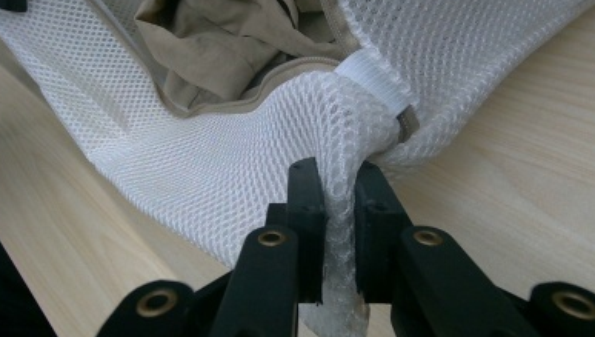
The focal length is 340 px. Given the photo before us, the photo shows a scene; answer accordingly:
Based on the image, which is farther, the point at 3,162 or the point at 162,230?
the point at 3,162

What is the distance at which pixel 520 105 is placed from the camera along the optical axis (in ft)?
0.67

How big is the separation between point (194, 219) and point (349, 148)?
0.08 m

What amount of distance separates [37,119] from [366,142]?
397mm

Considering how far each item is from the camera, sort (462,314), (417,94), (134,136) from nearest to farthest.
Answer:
(462,314), (417,94), (134,136)

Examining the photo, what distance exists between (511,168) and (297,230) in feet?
0.56

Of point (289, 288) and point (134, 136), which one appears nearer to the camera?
point (289, 288)

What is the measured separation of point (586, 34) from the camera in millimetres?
211

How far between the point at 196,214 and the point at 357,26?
0.10 meters

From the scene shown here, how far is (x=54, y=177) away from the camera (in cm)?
31.1

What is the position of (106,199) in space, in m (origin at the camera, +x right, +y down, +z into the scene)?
(-0.158, 0.025, 0.279)

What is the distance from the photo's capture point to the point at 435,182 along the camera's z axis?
20.2 cm

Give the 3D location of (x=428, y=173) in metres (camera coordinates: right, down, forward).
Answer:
(0.081, 0.003, 0.206)

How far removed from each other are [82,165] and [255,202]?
245 mm

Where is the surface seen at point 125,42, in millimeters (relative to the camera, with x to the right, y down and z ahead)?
(-130, -96, 253)

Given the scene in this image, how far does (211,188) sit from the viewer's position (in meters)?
0.17

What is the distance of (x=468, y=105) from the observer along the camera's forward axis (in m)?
0.15

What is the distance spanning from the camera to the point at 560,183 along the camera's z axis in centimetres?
18.0

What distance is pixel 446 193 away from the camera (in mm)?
197

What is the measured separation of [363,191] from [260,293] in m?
0.04

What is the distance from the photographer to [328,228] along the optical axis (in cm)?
9.1

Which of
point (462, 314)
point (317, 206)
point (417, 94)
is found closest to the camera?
point (462, 314)

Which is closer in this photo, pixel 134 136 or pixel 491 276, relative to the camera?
pixel 491 276
